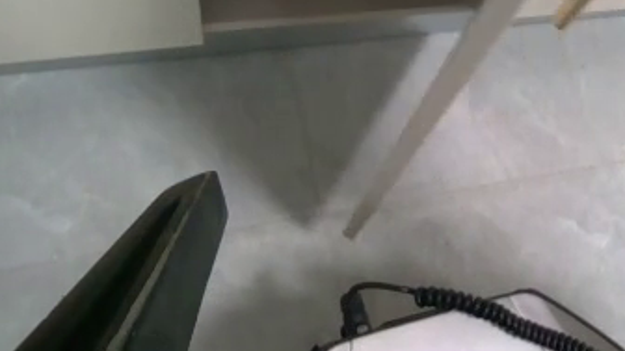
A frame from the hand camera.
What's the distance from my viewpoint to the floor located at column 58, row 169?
85.6 cm.
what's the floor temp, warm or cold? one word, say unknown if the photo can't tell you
Unknown
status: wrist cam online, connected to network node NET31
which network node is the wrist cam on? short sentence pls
The wrist cam is connected to NET31.
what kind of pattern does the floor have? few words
faint, cloudy marbling
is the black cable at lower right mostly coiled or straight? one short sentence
Most of the black cable is coiled.
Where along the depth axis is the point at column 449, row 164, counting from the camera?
92.2 cm.
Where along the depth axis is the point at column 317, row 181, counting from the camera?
89.2 cm.
